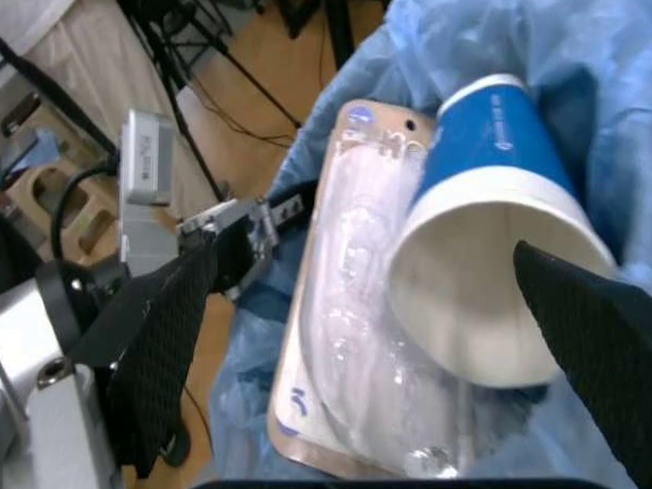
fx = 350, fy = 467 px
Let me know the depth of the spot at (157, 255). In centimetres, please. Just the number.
20.6
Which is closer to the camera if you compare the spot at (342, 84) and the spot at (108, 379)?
spot at (108, 379)
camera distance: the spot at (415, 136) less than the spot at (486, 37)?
No
